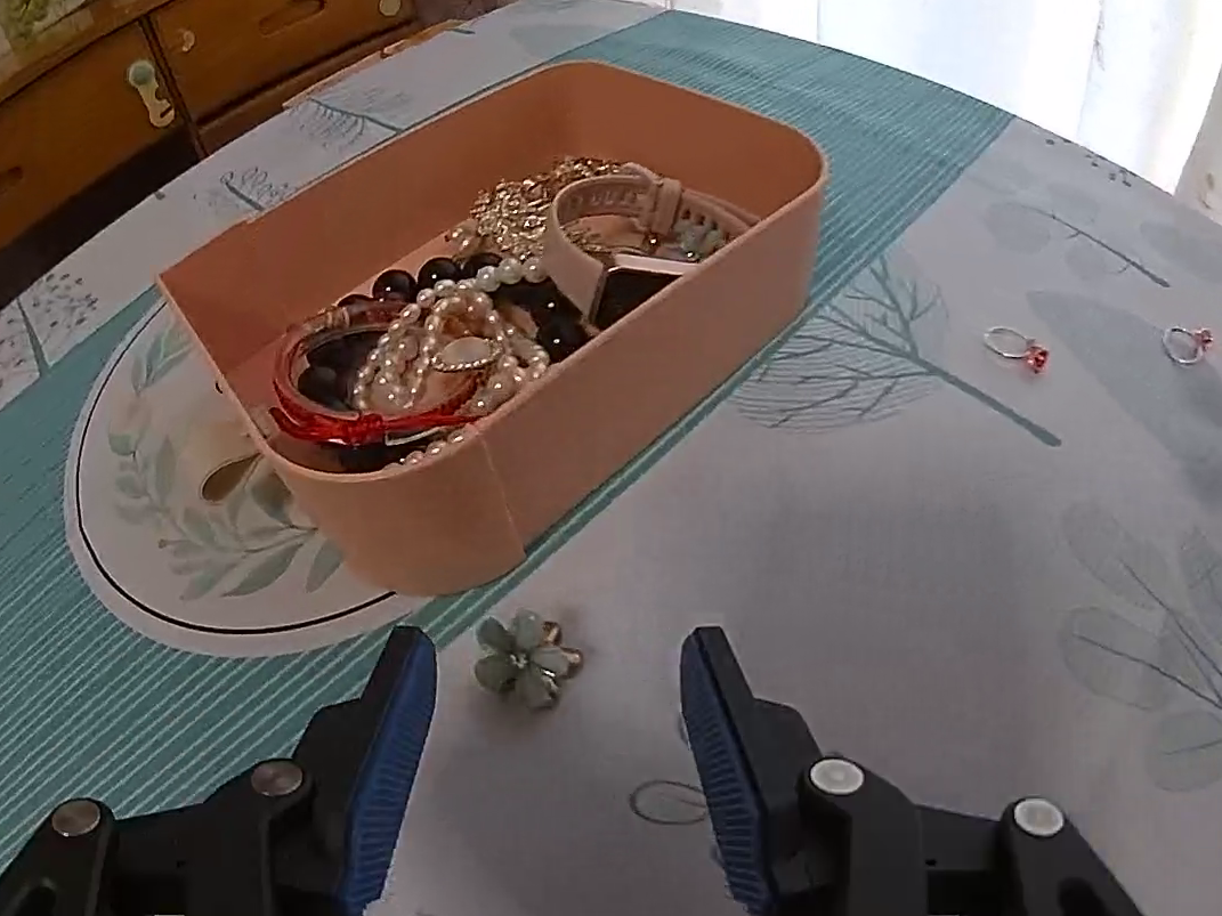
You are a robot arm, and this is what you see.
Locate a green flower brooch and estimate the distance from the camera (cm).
(528, 657), 15 centimeters
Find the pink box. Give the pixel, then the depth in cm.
(488, 375), 18 centimeters
